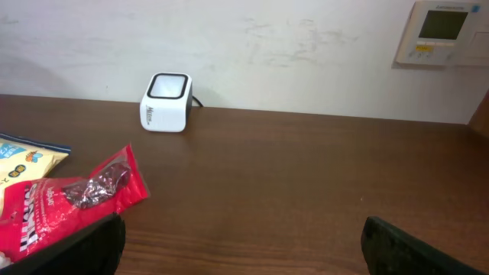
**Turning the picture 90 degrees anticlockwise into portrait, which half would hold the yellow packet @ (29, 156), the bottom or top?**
bottom

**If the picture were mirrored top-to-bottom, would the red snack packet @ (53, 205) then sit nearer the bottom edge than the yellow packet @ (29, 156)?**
no

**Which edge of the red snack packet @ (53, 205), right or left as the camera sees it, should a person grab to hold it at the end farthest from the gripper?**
left

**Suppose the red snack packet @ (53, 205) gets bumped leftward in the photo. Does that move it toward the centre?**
no

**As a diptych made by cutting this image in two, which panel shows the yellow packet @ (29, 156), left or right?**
left

